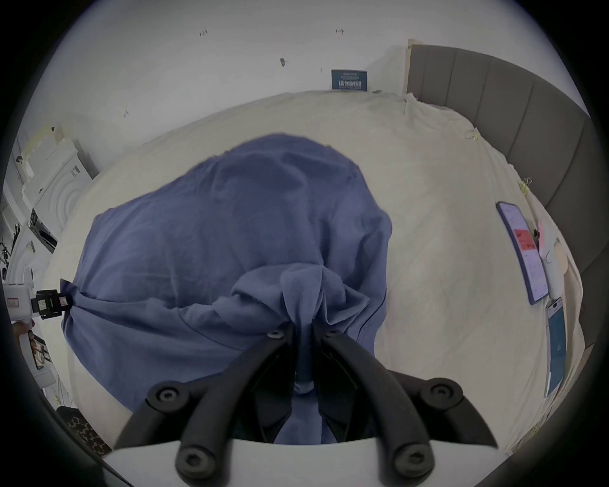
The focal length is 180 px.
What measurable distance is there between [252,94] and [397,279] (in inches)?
38.63

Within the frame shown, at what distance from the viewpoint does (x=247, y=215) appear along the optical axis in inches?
7.12

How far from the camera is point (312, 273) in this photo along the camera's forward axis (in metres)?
0.121

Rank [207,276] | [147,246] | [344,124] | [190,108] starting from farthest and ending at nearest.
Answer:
1. [190,108]
2. [344,124]
3. [147,246]
4. [207,276]

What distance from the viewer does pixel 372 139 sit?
27.7 centimetres

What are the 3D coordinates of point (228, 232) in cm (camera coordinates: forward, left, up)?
(17.8, 8.0, 1.2)

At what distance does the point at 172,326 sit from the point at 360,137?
1.295ft

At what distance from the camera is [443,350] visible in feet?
0.358

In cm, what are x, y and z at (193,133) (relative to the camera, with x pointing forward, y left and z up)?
(45.3, 37.0, 36.6)

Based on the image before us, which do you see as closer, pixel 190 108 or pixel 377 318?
pixel 377 318

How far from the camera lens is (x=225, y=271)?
6.30 inches

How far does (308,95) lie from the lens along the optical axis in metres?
0.569

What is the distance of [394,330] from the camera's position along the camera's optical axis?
12.7 centimetres

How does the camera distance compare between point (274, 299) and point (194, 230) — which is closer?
point (274, 299)

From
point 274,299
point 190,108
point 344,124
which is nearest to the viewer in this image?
point 274,299

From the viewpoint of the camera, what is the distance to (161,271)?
0.555 ft

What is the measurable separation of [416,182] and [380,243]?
129 millimetres

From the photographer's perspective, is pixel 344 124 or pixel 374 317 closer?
pixel 374 317

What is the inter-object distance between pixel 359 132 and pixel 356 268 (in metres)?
0.283

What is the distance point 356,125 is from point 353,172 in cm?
20.3

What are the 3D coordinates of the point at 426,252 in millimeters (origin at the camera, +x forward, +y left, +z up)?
(157, -124, -9)

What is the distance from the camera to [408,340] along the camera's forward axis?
0.397 ft

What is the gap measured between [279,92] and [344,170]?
2.684 ft
